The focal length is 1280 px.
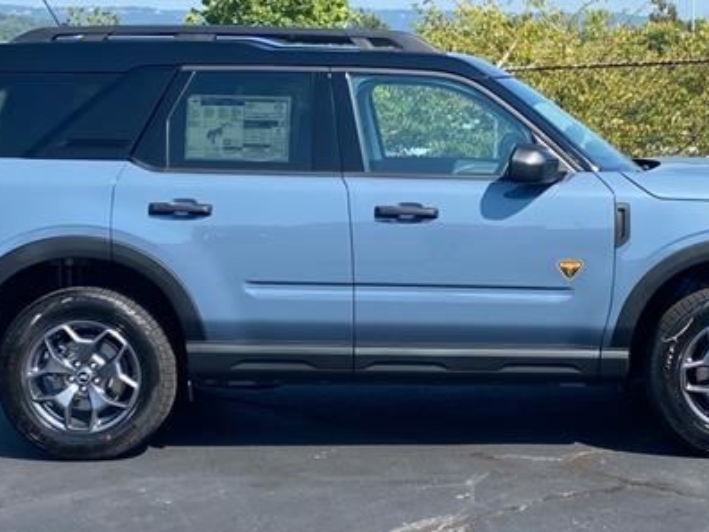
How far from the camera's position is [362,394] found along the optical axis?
24.1 feet

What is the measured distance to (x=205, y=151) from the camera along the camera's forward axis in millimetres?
6078

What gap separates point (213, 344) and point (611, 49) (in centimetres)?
1003

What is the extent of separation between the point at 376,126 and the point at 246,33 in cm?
90

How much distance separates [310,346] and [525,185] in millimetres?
1247

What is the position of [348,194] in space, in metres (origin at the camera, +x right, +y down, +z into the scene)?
(-0.03, -0.33, 5.91)

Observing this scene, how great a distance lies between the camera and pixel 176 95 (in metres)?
6.14

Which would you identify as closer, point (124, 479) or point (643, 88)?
point (124, 479)

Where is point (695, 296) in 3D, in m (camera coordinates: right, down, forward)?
(1.56, 0.14, 5.82)

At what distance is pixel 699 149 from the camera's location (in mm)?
13199

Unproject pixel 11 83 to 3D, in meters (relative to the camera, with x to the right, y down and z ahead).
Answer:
(-1.63, -0.87, 6.23)

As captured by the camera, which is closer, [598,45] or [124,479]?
[124,479]

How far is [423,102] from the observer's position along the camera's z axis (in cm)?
605

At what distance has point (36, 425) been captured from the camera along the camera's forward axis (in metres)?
6.13

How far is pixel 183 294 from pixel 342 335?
0.77m

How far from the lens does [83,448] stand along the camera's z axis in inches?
241

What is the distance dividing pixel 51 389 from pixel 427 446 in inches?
71.8

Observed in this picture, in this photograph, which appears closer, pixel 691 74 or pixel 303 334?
pixel 303 334

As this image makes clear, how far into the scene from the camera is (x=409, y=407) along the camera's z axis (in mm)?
7038

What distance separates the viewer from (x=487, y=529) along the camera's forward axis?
5013 mm

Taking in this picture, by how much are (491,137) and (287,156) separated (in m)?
0.96
